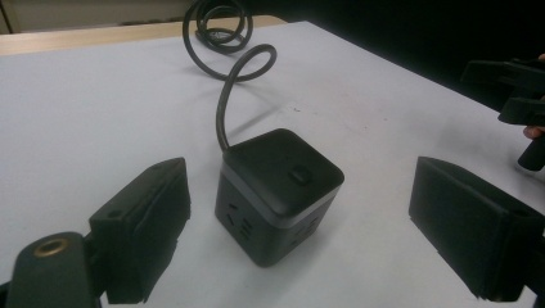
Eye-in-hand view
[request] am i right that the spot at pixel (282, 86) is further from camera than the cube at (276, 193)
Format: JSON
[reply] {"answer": true}
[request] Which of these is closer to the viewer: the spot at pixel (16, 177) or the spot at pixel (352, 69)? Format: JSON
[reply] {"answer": "spot at pixel (16, 177)"}
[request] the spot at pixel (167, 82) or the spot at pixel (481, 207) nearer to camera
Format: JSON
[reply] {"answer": "spot at pixel (481, 207)"}
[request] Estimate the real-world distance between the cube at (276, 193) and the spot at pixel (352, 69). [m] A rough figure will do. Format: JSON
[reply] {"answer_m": 0.38}
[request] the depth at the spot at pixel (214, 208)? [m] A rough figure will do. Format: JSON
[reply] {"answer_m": 0.20}
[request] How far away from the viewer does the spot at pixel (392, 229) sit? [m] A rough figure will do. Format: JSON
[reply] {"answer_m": 0.23}
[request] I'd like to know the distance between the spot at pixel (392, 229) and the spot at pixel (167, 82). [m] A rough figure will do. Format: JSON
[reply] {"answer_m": 0.27}
